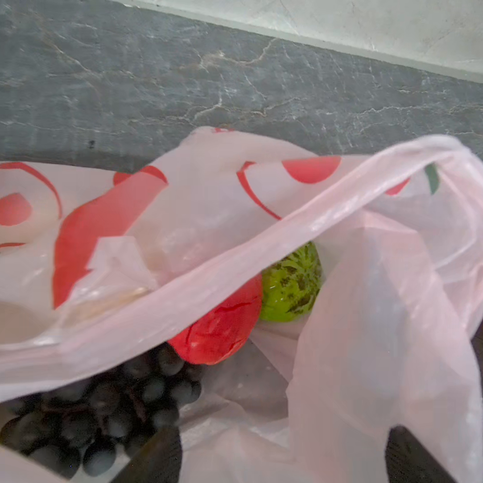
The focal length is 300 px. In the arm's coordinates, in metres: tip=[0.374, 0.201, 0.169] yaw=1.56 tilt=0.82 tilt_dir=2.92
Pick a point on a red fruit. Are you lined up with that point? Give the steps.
Red fruit: at (213, 339)
Going straight down, the gripper lands at: (239, 402)
Offset right in the picture ~ -0.023 m
Offset up in the picture ~ 0.038 m
Picture right, in the arm's axes = (cos(yaw), sin(yaw)) = (cos(1.56), sin(1.56)) = (0.011, 1.000)
Picture up, in the arm's axes = (-sin(yaw), cos(yaw)) = (-1.000, 0.011)
Move = offset right * picture right + offset up * picture up = -0.023 * (0.011, 1.000) + 0.038 * (-1.000, 0.011) = (-0.038, -0.023) m
Goal = tip + move = (0.374, 0.201) + (-0.038, -0.023) = (0.336, 0.178) m
Length of the move = sqrt((-0.038)**2 + (-0.023)**2) = 0.044 m
Lined up (within 0.02 m)? 0.044 >= 0.02, so no
